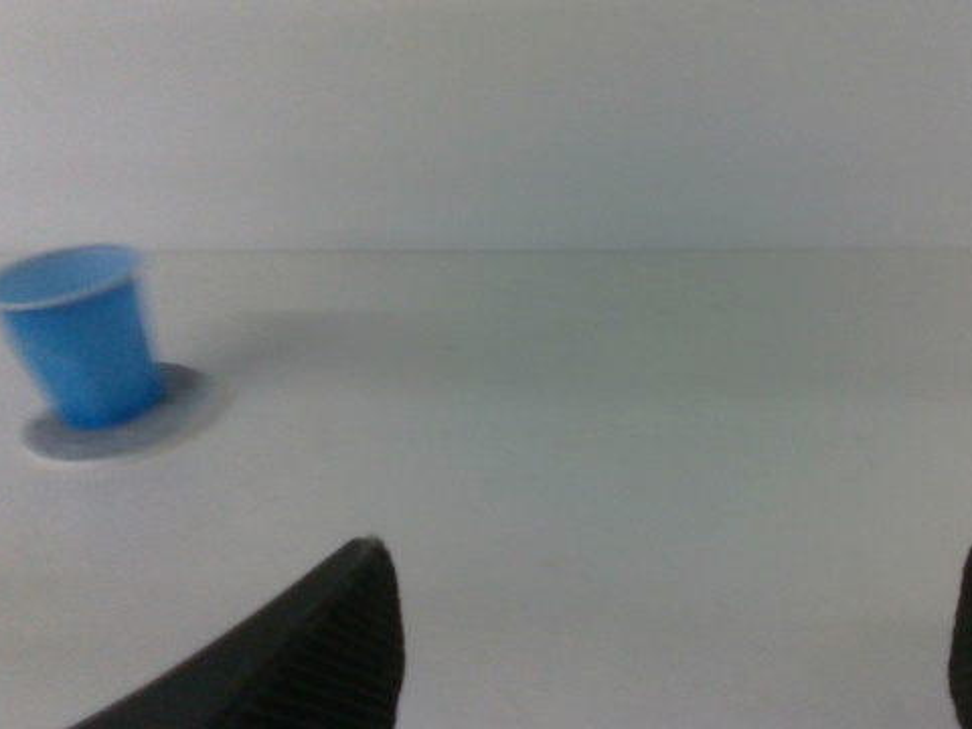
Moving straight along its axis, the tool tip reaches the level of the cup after 13.1 inches.
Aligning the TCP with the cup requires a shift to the left.
